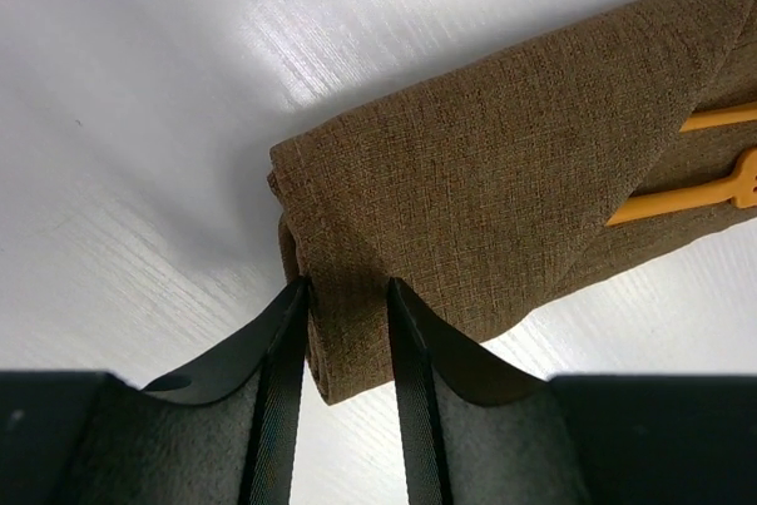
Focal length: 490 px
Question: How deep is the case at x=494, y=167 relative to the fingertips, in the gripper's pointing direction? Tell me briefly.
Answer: Close to 1.0 inches.

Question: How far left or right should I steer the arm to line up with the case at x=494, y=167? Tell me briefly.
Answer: Estimate: 1.7 inches right.

